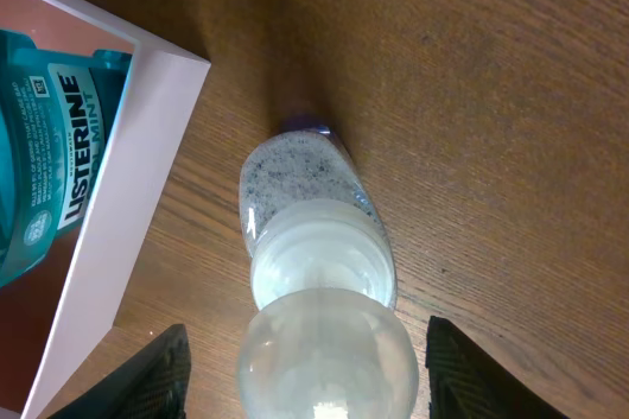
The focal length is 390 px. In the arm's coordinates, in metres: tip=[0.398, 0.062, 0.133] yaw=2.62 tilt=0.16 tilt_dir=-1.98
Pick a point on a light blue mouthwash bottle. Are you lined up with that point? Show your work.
Light blue mouthwash bottle: pixel (18, 102)
Going straight down, the gripper lands at: (298, 199)
Offset right in the picture ≈ -0.075 m
Offset up in the picture ≈ 0.057 m
Picture right, in the arm's axes = (cos(yaw), sin(yaw)) = (cos(2.62), sin(2.62)) = (-0.867, 0.498)
Picture up, in the arm's axes = (-sin(yaw), cos(yaw)) = (-0.498, -0.867)
Move = offset right · picture right + offset up · picture up = -0.075 · (-0.867, 0.498) + 0.057 · (-0.498, -0.867) = (0.037, -0.087) m
New position = tip + move = (0.398, 0.062) + (0.037, -0.087) = (0.435, -0.025) m
Length of the move = √(0.037² + (-0.087)²) = 0.095 m
Lined up (within 0.02 m)? 0.095 ≥ 0.02, so no
